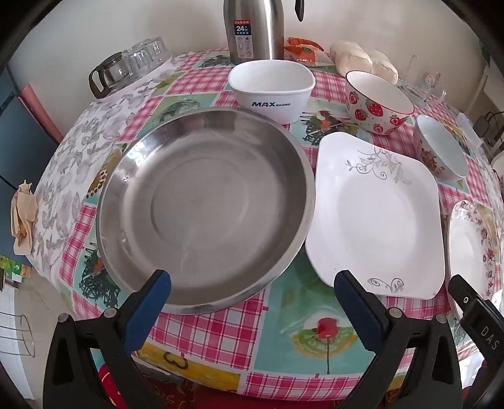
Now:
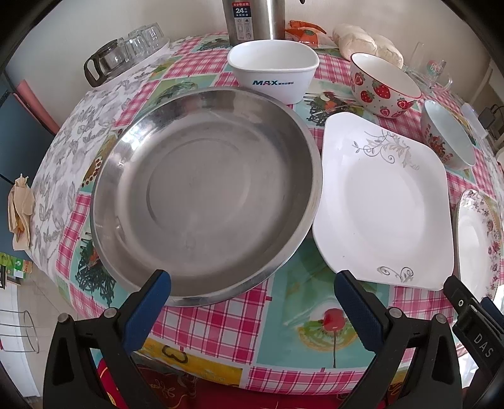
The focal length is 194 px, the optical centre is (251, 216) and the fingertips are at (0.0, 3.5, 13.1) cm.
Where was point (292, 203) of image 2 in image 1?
[287, 220]
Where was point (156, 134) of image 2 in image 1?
[160, 151]
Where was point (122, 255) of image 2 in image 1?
[126, 266]
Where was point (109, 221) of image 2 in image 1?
[114, 233]
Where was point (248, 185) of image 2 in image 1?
[247, 203]
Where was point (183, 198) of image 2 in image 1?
[185, 213]
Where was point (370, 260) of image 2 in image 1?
[362, 272]
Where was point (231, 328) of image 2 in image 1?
[230, 336]
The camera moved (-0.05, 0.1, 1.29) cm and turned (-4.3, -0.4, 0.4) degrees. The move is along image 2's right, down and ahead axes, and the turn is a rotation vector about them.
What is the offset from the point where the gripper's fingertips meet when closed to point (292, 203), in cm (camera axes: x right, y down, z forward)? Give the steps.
Same point in image 1: (287, 220)
Lens distortion: small
Without the rotation = (287, 220) rotated by (4.3, 0.4, -0.4) degrees = (288, 205)
Disparity in x = 288 - 292 = -4 px, too small to triangulate
Estimated depth ≈ 16.4 cm
Right of the camera = (x - centre x) * depth / focal length = (292 - 251) * 16.4 / 194 = 3.5 cm
Down from the camera = (y - centre y) * depth / focal length = (203 - 216) * 16.4 / 194 = -1.1 cm
Offset = (right, down, depth) - fingertips = (3.5, -1.1, 16.4) - (0.0, 3.5, 13.1) = (3.5, -4.6, 3.3) cm
Would the fingertips close on that exact spot? no
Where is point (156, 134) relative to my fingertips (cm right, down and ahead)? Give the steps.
Same point in image 1: (160, 151)
Lens distortion: too large to triangulate
Estimated depth ≈ 20.8 cm
Right of the camera ≈ -12.1 cm
Down from the camera ≈ -10.4 cm
Offset = (right, down, depth) - fingertips = (-12.1, -10.4, 20.8) - (0.0, 3.5, 13.1) = (-12.1, -13.9, 7.7) cm
Would the fingertips close on that exact spot? no
